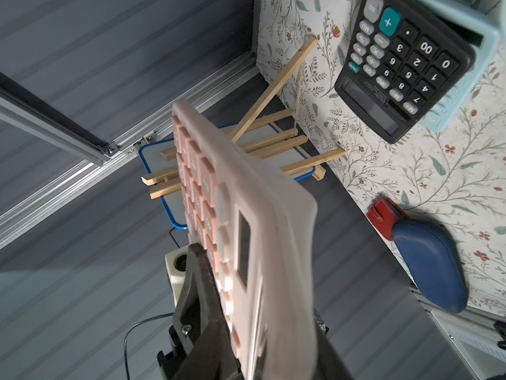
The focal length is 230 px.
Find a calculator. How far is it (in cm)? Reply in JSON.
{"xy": [410, 58], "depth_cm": 23.0}
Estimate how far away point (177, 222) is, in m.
0.35
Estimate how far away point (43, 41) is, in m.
0.32
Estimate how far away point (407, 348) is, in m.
0.61
